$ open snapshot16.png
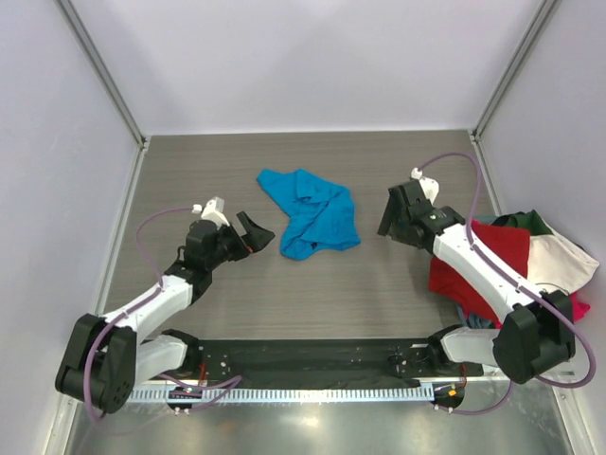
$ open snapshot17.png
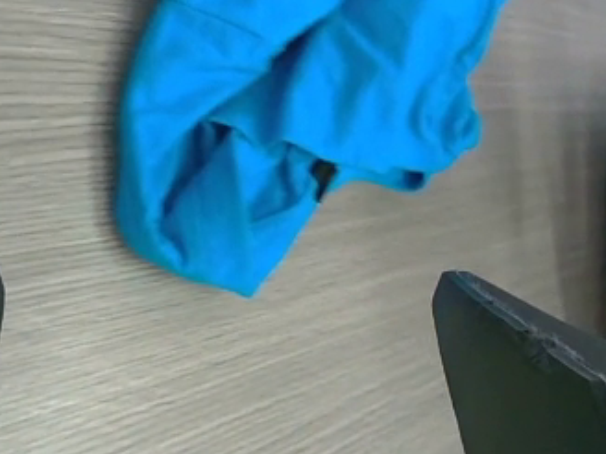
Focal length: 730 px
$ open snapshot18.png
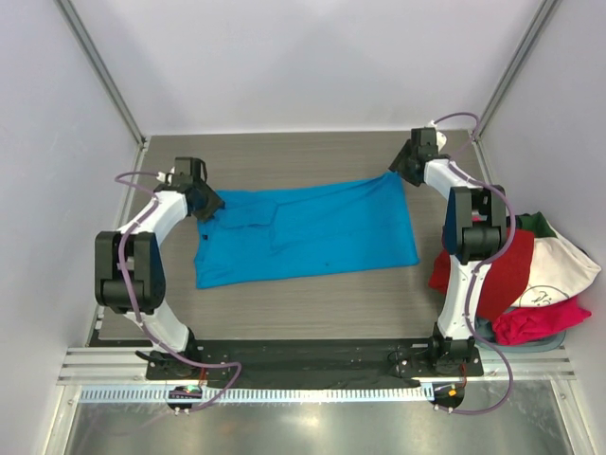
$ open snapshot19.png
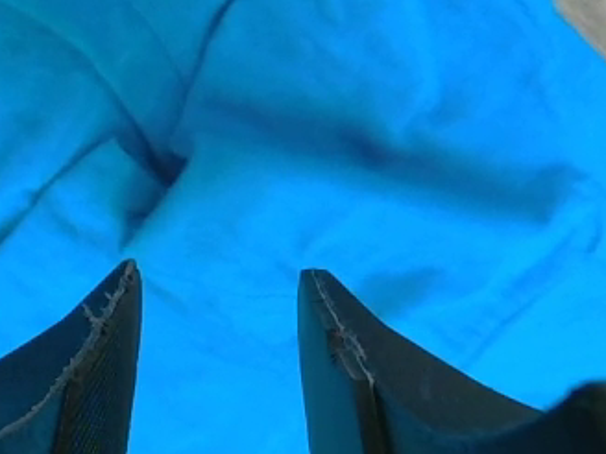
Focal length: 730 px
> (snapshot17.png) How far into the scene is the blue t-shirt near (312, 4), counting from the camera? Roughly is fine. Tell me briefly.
Its depth is about 27 cm.
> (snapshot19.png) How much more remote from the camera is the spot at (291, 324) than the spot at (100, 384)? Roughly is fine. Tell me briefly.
Looks like 14 cm.
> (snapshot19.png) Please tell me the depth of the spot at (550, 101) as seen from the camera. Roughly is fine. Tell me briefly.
Its depth is about 24 cm.
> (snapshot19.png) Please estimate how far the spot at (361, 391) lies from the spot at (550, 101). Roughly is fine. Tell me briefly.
The distance is about 18 cm.
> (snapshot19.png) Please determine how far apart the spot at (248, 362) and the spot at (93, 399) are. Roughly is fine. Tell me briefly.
Around 15 cm, point to point.
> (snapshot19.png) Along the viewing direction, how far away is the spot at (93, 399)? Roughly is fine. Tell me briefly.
About 9 cm from the camera.
